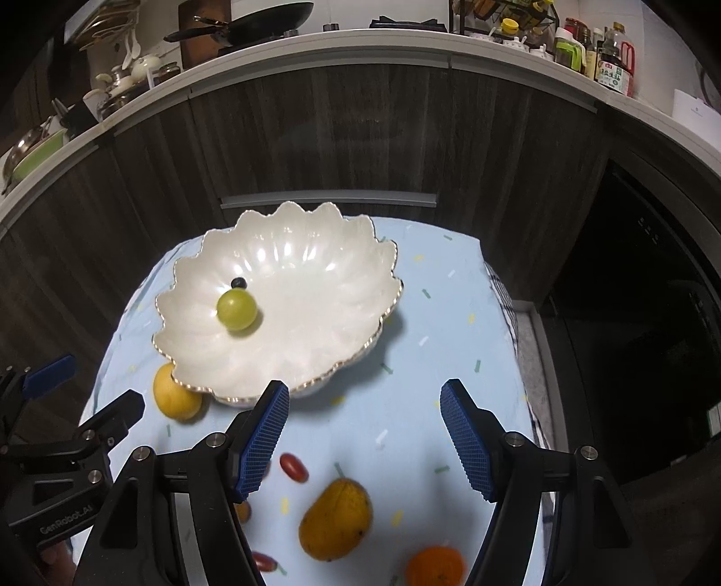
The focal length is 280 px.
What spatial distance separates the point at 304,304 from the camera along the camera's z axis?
33.1cm

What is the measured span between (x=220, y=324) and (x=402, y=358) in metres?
0.22

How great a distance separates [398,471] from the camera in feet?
0.69

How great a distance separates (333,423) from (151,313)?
1.057 ft

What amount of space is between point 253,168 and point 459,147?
0.49 m

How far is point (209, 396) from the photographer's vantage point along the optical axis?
25.9 centimetres

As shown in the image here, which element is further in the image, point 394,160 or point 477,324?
point 394,160

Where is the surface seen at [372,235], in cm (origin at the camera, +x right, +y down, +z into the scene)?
(0.9, -9.1, 32.3)

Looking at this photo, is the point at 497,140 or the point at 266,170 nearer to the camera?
the point at 497,140

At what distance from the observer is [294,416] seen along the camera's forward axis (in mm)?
249

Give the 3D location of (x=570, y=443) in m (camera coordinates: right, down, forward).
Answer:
(0.533, 0.343, 0.514)

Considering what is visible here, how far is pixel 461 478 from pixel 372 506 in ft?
0.26

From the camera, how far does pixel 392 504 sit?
193 millimetres

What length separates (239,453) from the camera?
6.9 cm

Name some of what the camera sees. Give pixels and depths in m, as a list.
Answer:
- mango (336, 519): 0.162 m

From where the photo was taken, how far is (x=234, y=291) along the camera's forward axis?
0.946 ft

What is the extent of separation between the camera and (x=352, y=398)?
259 millimetres

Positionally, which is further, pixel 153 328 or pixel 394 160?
pixel 394 160
